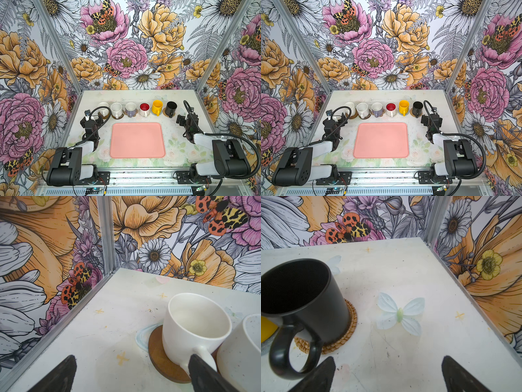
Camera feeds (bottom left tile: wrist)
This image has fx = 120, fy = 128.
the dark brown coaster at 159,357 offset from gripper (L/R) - Right 5.1 centimeters.
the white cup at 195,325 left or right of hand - Right.
